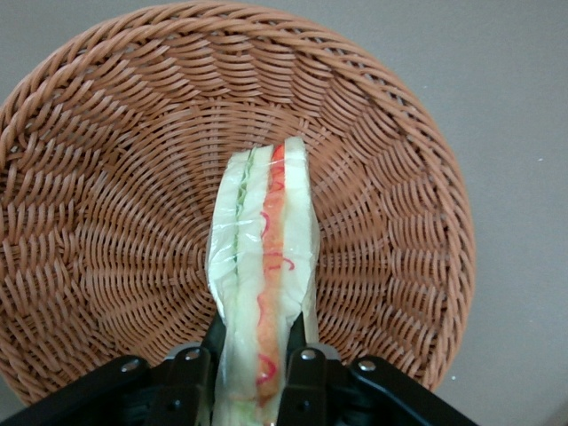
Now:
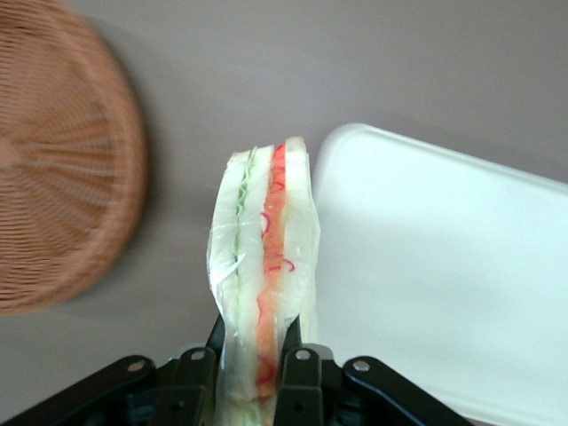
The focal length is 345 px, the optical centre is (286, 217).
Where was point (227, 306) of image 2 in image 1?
moved
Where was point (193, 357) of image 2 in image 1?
on the gripper
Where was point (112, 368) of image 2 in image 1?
on the gripper
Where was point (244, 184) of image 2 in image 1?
moved
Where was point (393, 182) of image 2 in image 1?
out of view
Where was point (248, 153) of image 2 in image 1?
moved
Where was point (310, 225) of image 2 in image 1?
moved
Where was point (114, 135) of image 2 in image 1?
[387, 294]
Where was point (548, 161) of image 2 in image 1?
out of view
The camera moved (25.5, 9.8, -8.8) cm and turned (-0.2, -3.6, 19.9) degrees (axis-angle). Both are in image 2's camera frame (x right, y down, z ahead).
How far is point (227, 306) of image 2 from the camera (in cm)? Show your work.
Match in image 1: it moved, so can't triangulate
Depth: about 13.7 cm
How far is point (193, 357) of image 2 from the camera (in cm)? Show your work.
Match in image 1: it moves with the camera, so can't triangulate
Depth: about 11.5 cm
